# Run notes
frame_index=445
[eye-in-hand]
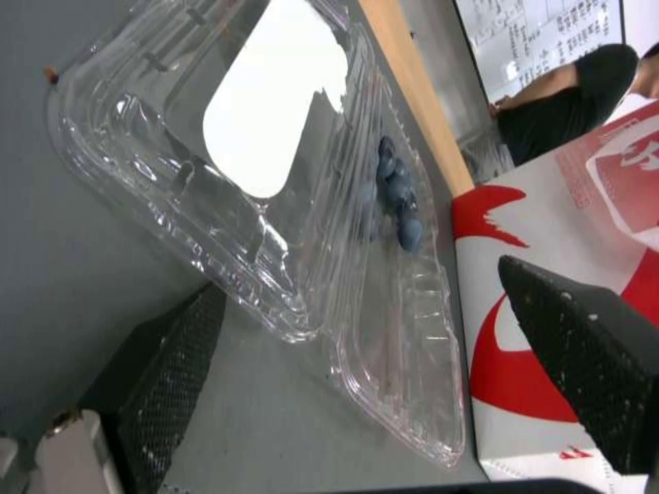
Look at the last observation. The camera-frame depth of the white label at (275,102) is 18 centimeters.
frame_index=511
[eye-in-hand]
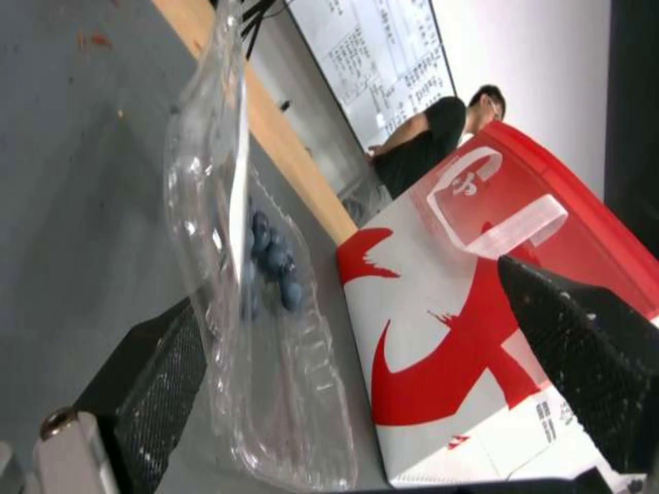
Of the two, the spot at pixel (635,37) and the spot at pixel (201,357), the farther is the spot at pixel (635,37).
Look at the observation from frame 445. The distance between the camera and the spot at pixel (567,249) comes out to 34 centimeters.
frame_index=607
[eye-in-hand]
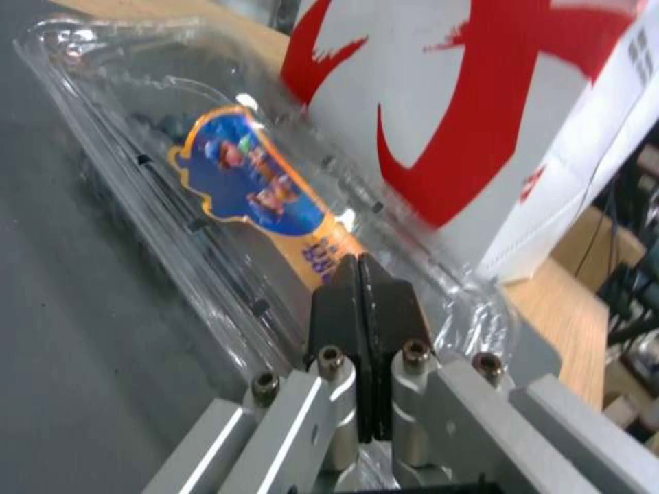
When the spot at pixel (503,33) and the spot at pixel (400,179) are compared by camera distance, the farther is the spot at pixel (400,179).
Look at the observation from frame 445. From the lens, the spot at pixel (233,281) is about 13 centimeters away.
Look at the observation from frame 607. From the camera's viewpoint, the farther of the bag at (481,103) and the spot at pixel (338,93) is the spot at pixel (338,93).
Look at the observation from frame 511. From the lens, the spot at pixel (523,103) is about 293 centimeters away.
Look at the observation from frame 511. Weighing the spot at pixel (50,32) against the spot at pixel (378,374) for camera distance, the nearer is the spot at pixel (50,32).
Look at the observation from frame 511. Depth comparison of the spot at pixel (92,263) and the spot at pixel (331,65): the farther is the spot at pixel (331,65).
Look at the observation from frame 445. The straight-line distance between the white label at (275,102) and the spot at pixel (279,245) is 6 centimeters.
